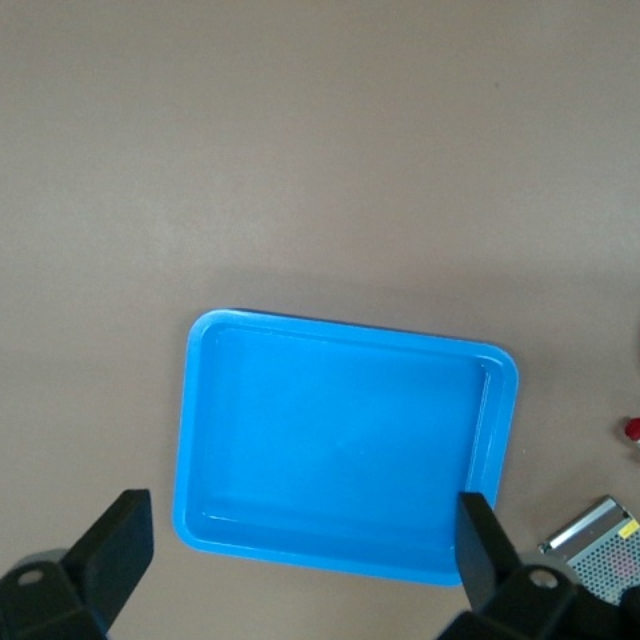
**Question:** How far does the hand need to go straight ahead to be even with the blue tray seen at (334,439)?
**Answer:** Approximately 15.2 in.

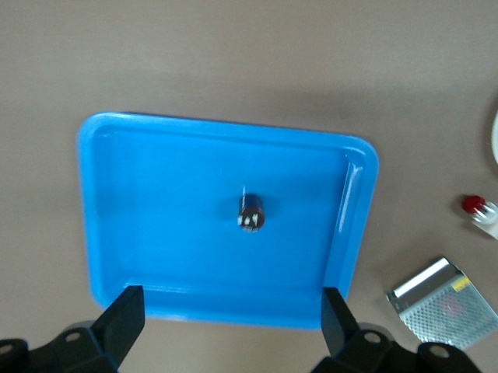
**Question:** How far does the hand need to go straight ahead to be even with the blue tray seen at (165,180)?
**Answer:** Approximately 8.2 in.

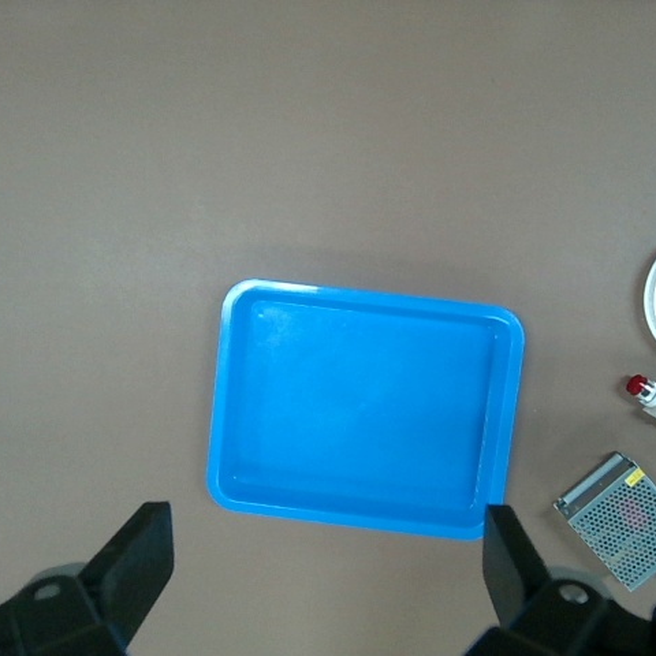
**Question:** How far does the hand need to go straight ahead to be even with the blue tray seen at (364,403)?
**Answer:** Approximately 17.6 in.

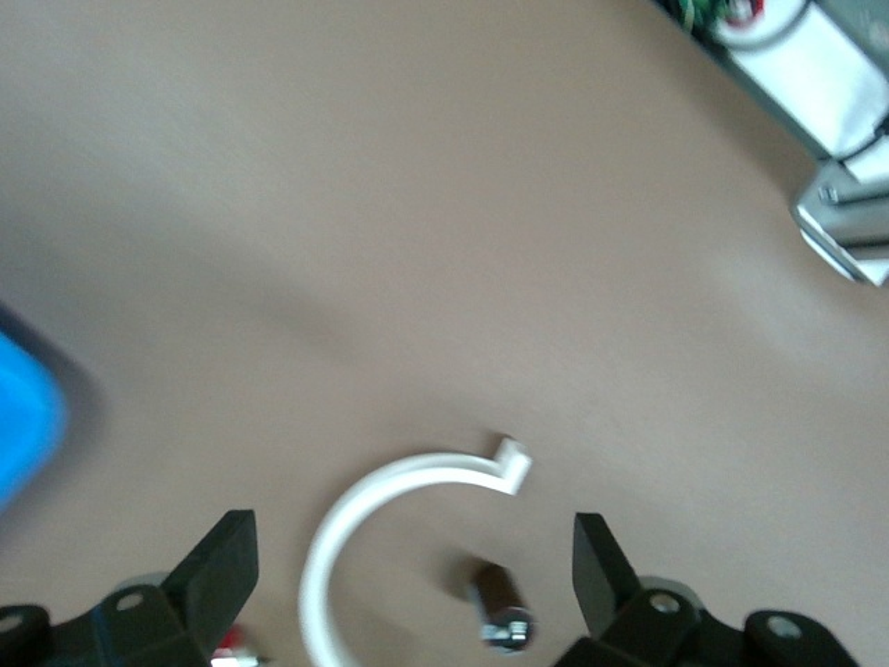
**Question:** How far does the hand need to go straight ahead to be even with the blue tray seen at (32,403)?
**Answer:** Approximately 4.0 in.

